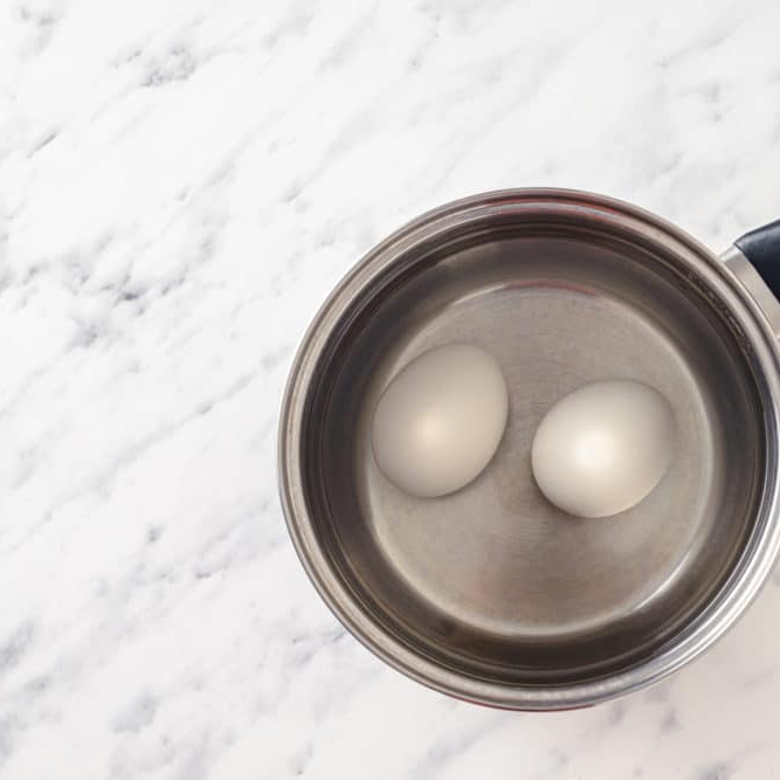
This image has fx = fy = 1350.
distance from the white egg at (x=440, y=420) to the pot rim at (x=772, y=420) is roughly 111mm
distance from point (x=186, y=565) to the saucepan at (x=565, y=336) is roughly 163mm
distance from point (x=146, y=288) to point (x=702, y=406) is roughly 211mm
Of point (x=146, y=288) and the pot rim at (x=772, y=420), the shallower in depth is the pot rim at (x=772, y=420).
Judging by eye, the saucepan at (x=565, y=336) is 499mm from the camera.
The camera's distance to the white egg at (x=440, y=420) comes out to 457mm.
